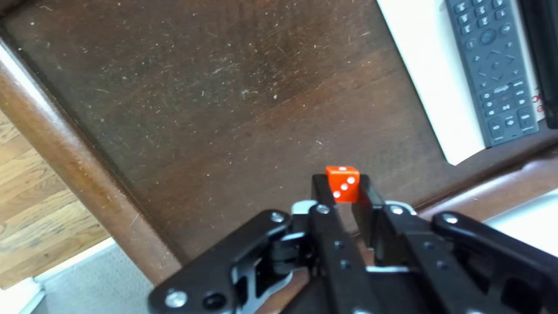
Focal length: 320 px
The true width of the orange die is 14 mm.
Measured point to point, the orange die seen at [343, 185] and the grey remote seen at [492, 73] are 219 mm apart.
